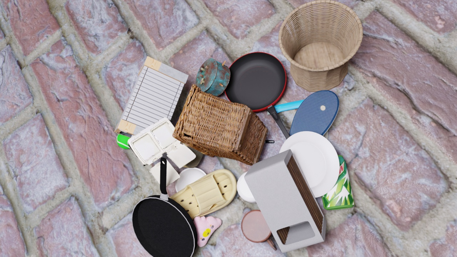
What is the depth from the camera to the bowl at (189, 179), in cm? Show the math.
Edges: (175, 190), (204, 171)
Real size across the line of sight ≈ 10.9 cm
Size in the image = √((204 - 175)² + (190 - 171)²) = 35 px
Focal length ≈ 330 px
Depth = focal length · real size / size in the image = 330 · 10.9 / 35 = 102.8 cm
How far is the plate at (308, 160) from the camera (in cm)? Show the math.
Edges: (290, 135), (331, 188)
Real size across the line of sight ≈ 19.0 cm
Size in the image = √((331 - 290)² + (188 - 135)²) = 67 px
Depth = focal length · real size / size in the image = 330 · 19.0 / 67 = 93.6 cm
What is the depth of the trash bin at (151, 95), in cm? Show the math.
Edges: (164, 63), (134, 135)
Real size across the line of sight ≈ 25.8 cm
Size in the image = √((164 - 134)² + (135 - 63)²) = 78 px
Depth = focal length · real size / size in the image = 330 · 25.8 / 78 = 109.2 cm
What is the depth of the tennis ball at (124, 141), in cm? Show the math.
Edges: (123, 134), (123, 148)
Real size across the line of sight ≈ 5.0 cm
Size in the image = 148 - 134 = 14 px
Depth = focal length · real size / size in the image = 330 · 5.0 / 14 = 117.9 cm
